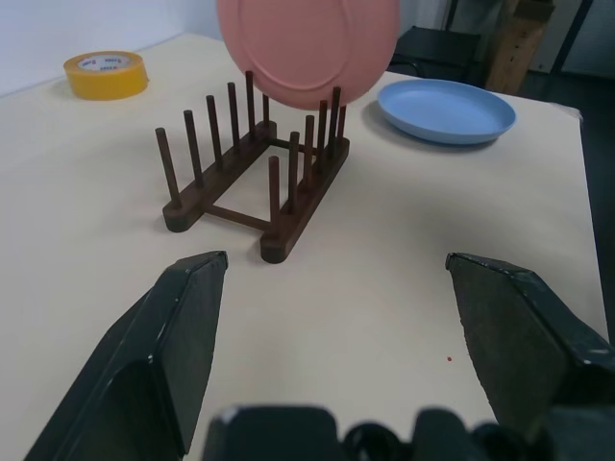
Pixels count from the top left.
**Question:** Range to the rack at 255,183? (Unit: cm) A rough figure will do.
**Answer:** 39

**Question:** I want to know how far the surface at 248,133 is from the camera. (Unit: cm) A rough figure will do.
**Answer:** 44

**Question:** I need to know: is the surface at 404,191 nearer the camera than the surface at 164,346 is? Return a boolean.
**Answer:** False

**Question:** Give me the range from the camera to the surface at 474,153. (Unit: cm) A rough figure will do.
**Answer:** 46

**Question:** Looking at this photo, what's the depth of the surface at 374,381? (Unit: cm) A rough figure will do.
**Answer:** 23

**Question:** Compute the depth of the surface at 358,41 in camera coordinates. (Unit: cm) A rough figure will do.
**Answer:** 31

